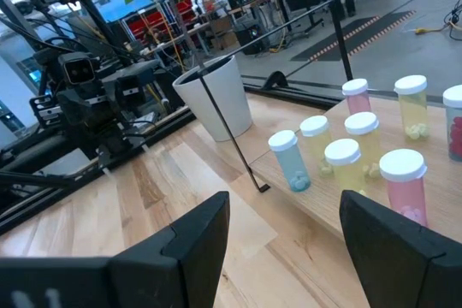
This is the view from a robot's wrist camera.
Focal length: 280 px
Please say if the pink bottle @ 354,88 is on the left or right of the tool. right
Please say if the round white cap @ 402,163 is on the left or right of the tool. right
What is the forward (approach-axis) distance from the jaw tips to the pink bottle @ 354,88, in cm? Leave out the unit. 20.6
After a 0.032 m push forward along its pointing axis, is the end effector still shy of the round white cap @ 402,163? yep
